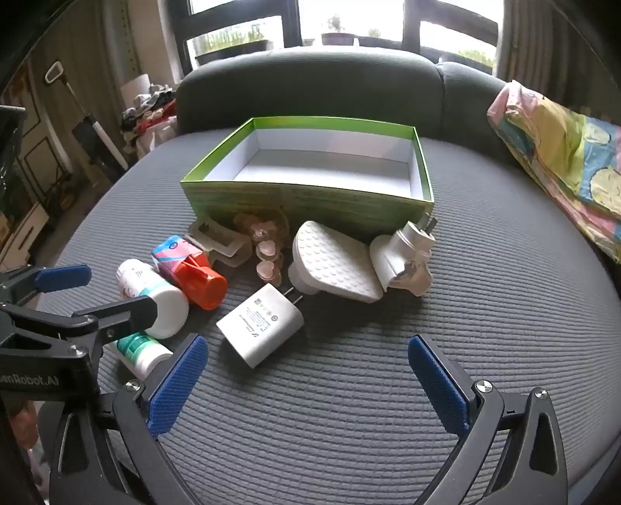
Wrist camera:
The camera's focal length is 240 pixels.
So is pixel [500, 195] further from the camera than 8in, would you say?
yep
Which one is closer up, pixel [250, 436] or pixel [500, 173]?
pixel [250, 436]
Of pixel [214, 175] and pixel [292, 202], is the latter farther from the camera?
nope
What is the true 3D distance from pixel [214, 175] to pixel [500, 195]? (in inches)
18.4in
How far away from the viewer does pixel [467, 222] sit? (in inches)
10.4in
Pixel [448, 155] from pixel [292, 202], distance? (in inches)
14.9in
